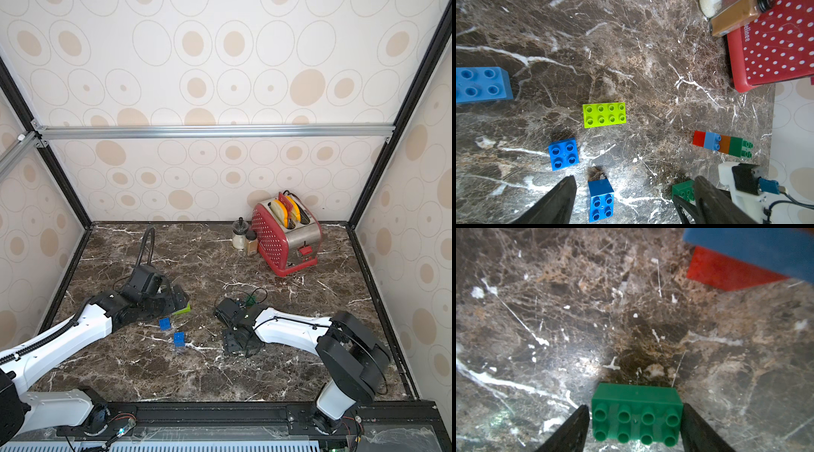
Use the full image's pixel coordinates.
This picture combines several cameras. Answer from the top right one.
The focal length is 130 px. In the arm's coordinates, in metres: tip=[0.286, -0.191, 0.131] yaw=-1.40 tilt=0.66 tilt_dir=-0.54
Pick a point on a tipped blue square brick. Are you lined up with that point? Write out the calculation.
Tipped blue square brick: at (601, 200)
Where the gripper would land if lowered vertically: (599, 146)
Error right in the picture ≈ -0.005 m
Error up in the picture ≈ -0.058 m
Picture right, in the arm's axes = (cos(yaw), sin(yaw)) = (cos(-1.40), sin(-1.40)) = (0.170, -0.985)
Picture up, in the arm's axes = (-sin(yaw), cos(yaw)) = (0.985, 0.170)
Move = error right × picture right + error up × picture up = -0.005 × (0.170, -0.985) + (-0.058) × (0.985, 0.170) = (-0.058, -0.005) m
New position = tip + move = (0.286, -0.191) + (-0.058, -0.005) = (0.228, -0.196) m
Length of the move = √((-0.058)² + (-0.005)²) = 0.058 m
Lined up (within 0.02 m)? 0.058 ≥ 0.02, so no
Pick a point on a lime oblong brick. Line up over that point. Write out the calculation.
Lime oblong brick: at (604, 114)
Where the gripper would land if lowered vertically: (599, 146)
Error right in the picture ≈ 0.003 m
Error up in the picture ≈ 0.049 m
Picture right, in the arm's axes = (cos(yaw), sin(yaw)) = (cos(-1.40), sin(-1.40)) = (0.170, -0.985)
Picture up, in the arm's axes = (-sin(yaw), cos(yaw)) = (0.985, 0.170)
Move = error right × picture right + error up × picture up = 0.003 × (0.170, -0.985) + 0.049 × (0.985, 0.170) = (0.049, 0.005) m
New position = tip + move = (0.286, -0.191) + (0.049, 0.005) = (0.335, -0.186) m
Length of the move = √(0.049² + 0.005²) = 0.049 m
Lined up before moving (within 0.02 m)? 0.049 ≥ 0.02, so no
